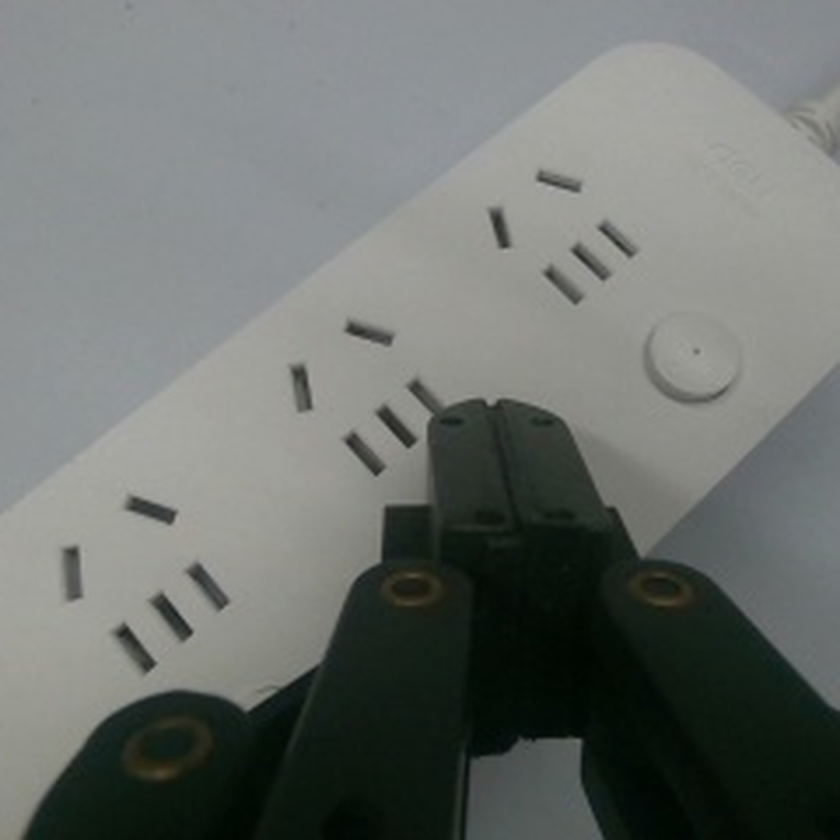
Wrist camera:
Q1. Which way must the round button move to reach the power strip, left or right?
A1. left

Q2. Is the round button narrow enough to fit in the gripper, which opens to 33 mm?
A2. yes

